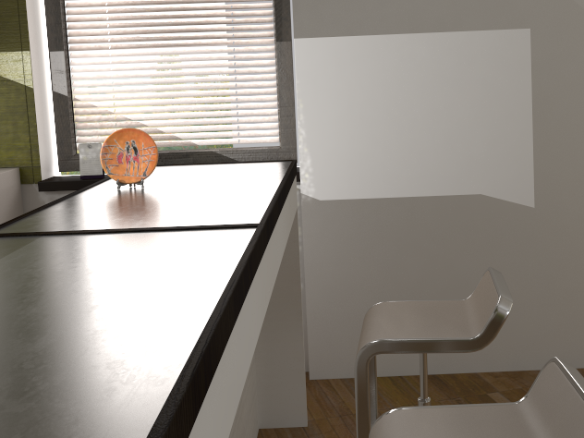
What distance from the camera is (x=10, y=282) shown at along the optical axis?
147 cm

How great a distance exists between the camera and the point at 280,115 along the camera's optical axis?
4.09 metres

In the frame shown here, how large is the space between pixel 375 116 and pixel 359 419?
1.83 metres

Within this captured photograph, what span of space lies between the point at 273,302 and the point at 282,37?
1.38 m

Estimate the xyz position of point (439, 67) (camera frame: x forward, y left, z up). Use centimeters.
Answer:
(374, -68, 70)

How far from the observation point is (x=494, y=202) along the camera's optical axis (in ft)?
12.6

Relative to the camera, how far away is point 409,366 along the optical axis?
13.1ft

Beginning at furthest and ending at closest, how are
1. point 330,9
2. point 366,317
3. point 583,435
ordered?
point 330,9
point 366,317
point 583,435

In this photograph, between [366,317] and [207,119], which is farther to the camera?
[207,119]

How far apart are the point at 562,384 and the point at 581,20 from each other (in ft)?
8.27

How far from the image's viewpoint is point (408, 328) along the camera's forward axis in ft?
7.69

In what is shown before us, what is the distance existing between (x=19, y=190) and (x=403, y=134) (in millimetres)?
1850

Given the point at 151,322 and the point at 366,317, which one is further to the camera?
the point at 366,317

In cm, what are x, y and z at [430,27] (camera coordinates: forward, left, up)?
(371, -64, 88)

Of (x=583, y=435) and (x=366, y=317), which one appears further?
(x=366, y=317)

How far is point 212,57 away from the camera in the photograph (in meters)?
4.09

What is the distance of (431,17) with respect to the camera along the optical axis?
3.71 meters

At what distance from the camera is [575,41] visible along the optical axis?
12.1ft

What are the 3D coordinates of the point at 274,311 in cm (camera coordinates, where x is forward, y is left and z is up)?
(343, 7, -38)

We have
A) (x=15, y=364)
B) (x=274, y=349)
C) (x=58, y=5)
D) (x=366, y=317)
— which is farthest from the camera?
(x=58, y=5)

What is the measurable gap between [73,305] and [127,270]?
0.23 m

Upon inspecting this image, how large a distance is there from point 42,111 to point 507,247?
235 cm

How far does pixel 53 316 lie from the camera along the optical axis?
4.07 feet
